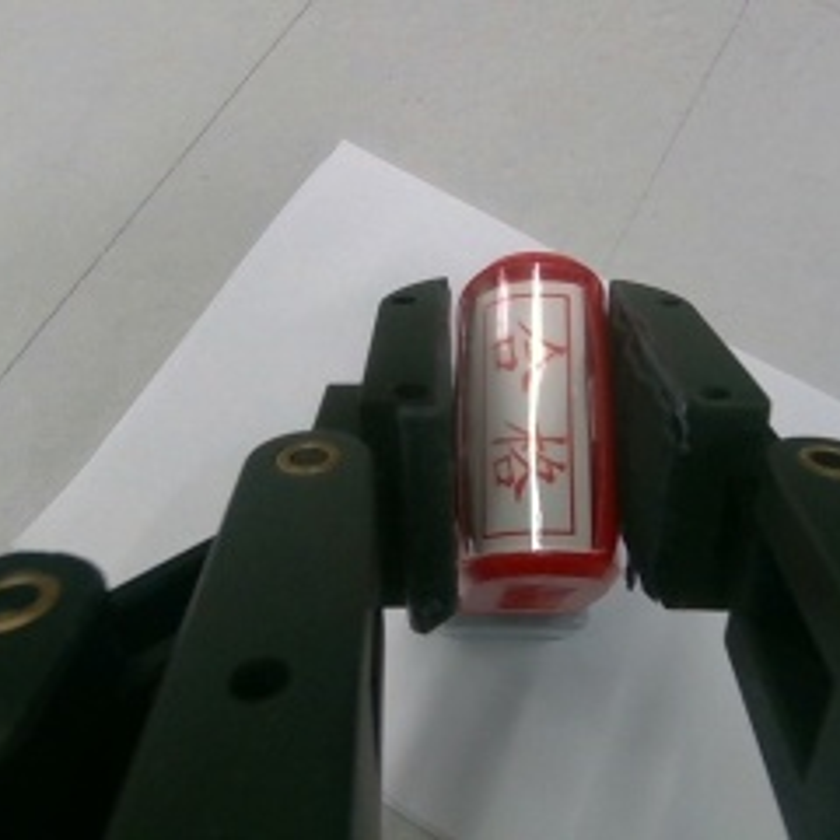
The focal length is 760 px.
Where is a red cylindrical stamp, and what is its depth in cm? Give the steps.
Position in the image: (533, 351)
Opposite edges: (537, 253), (537, 614)
Span in the image = 614 - 253 = 361 px
Real span: about 5.1 cm
Distance from the camera = focal length * real span / span in the image = 760 * 5.1 / 361 = 10.7 cm
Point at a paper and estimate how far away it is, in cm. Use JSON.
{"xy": [575, 736], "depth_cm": 12.5}
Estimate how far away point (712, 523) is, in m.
0.087
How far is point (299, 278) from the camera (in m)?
0.151
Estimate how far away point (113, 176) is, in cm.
15.8
